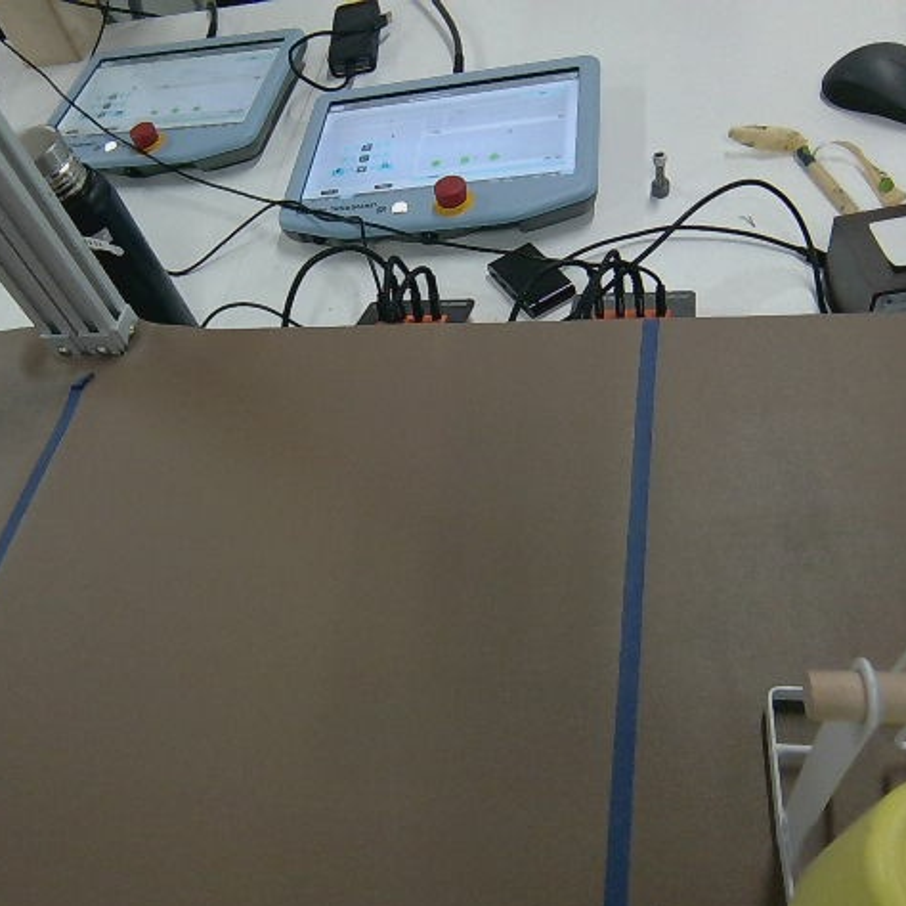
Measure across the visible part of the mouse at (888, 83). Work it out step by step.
Actual size ≈ 6.4 cm
Edge pixels: (881, 115), (898, 45)
Apparent size = √((898 − 881)² + (115 − 45)²) = 72 px
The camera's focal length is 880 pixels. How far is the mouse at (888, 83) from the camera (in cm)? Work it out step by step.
Depth = focal length × actual size / apparent size = 880 × 6.4 / 72 = 78.2 cm
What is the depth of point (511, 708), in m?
0.436
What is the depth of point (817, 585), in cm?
43.7
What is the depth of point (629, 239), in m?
0.753
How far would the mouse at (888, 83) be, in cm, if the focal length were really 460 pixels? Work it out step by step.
Depth = focal length × actual size / apparent size = 460 × 6.4 / 72 = 40.9 cm
